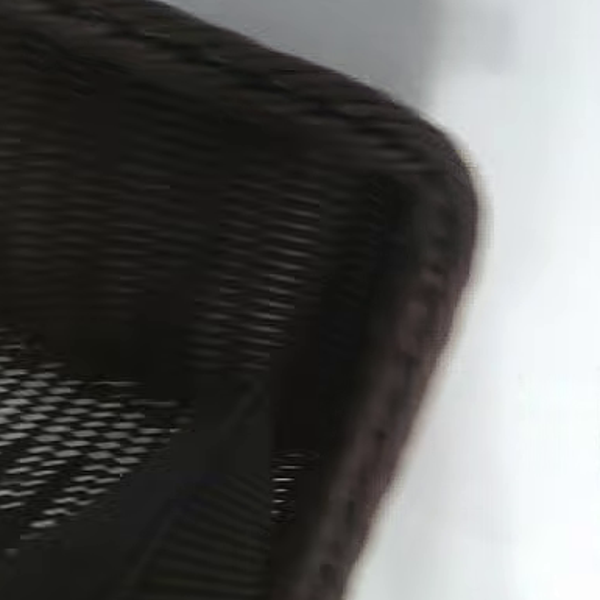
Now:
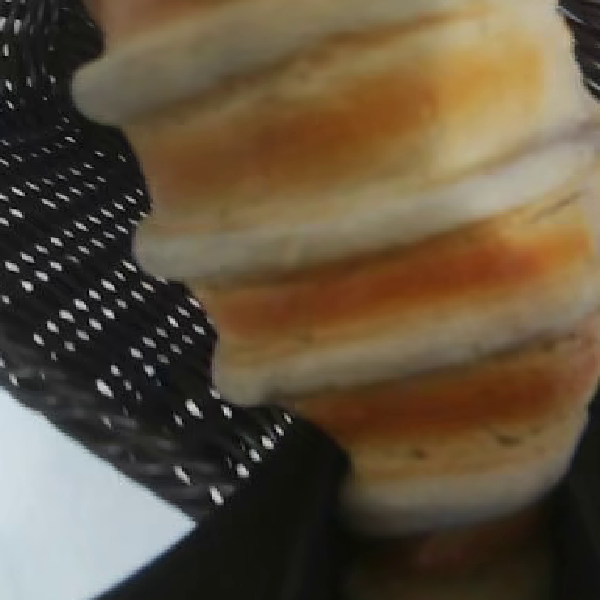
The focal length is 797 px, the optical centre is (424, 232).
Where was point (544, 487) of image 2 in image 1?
moved
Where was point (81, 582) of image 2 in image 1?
out of view
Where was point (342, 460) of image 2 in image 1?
on the gripper
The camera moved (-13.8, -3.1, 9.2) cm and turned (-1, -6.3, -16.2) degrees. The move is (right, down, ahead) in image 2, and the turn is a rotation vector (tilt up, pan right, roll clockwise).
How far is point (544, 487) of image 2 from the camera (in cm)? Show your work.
Same point in image 1: it moved, so can't triangulate
Depth: about 8.5 cm
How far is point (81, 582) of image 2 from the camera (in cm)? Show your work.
Same point in image 1: out of view, so can't triangulate
Depth: about 26.9 cm
